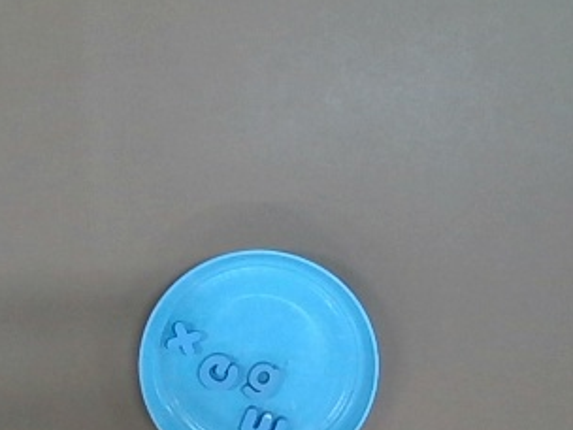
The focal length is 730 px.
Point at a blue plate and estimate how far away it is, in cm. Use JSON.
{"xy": [261, 357], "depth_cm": 62.1}
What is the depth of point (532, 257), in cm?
60.4
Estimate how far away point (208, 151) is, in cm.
59.5
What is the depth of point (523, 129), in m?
0.585
